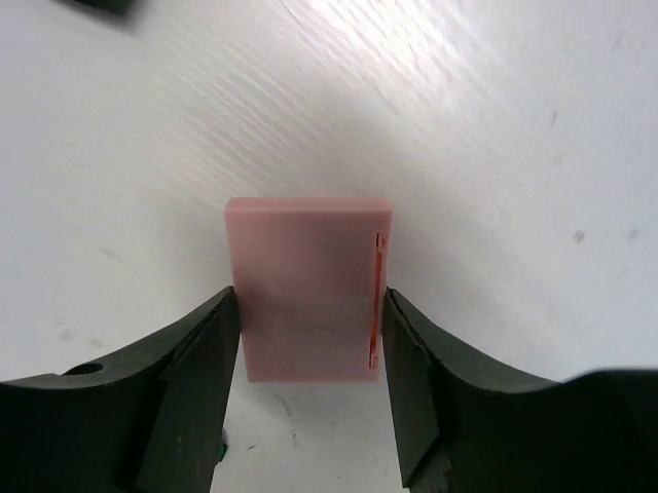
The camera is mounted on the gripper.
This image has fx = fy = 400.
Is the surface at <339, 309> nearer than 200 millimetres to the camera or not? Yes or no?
yes
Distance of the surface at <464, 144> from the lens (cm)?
Roughly 16.1 centimetres.
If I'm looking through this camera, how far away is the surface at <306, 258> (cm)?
I'd say 13.8 centimetres.
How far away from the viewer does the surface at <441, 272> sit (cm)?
The surface at <441, 272> sits about 18.1 centimetres away.
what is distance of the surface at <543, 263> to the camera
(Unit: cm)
Roughly 17.6 centimetres from the viewpoint.
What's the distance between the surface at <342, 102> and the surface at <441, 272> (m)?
Around 0.085 metres.
